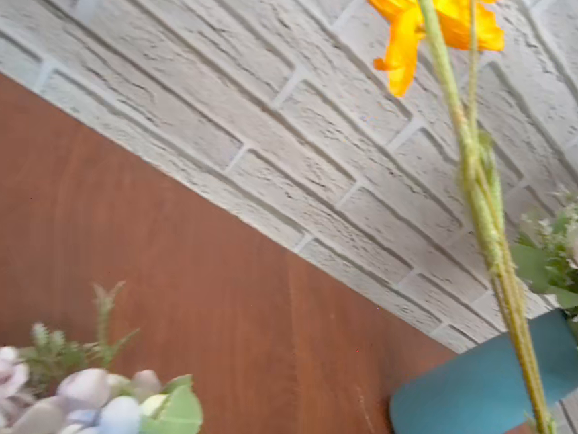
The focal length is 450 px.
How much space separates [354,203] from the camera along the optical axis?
1.910ft

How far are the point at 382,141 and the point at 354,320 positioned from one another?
0.697 feet

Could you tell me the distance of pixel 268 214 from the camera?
0.581 m

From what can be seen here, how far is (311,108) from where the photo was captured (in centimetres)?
50.8

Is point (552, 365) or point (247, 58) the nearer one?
point (552, 365)

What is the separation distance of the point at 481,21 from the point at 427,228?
41.3cm

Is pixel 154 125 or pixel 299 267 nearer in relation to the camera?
pixel 154 125

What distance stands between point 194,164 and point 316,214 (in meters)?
0.157

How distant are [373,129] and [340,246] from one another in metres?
0.164

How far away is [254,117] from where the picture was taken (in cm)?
51.0

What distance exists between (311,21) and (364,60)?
0.063 m

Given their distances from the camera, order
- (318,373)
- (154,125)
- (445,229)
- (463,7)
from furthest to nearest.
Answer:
(445,229) → (154,125) → (318,373) → (463,7)

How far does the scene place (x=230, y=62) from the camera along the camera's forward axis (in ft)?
1.565

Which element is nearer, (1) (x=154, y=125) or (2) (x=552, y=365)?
(2) (x=552, y=365)

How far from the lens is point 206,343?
1.289 ft

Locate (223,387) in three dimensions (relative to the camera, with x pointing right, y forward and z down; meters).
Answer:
(-0.054, 0.374, 0.136)

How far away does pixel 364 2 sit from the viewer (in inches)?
17.72

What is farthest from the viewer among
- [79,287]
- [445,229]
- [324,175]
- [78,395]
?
[445,229]

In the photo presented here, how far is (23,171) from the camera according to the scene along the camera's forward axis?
1.282 ft

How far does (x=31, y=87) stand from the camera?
47.8cm

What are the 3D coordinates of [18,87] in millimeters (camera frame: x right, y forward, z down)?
(-232, 449, -100)

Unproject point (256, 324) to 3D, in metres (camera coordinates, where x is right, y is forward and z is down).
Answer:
(-0.032, 0.450, 0.102)

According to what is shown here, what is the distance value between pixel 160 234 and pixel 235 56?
0.577 feet
